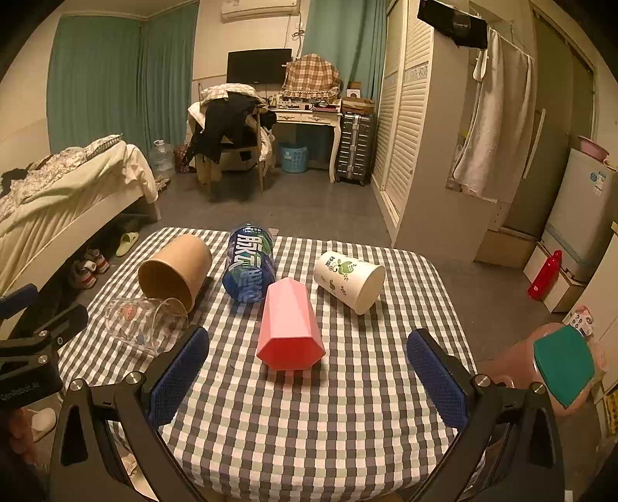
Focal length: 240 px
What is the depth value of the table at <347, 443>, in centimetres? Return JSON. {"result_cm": 17.4}
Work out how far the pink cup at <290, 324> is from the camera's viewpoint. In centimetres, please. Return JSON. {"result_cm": 22.2}
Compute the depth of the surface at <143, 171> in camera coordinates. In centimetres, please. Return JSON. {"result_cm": 118.2}
